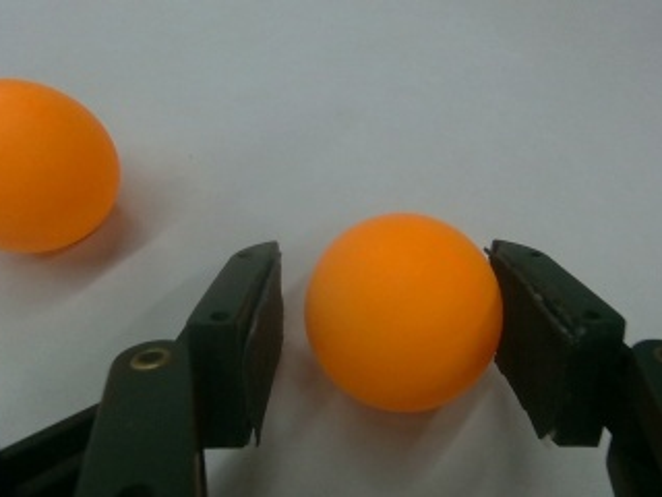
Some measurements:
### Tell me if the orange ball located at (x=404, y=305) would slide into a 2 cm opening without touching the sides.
No

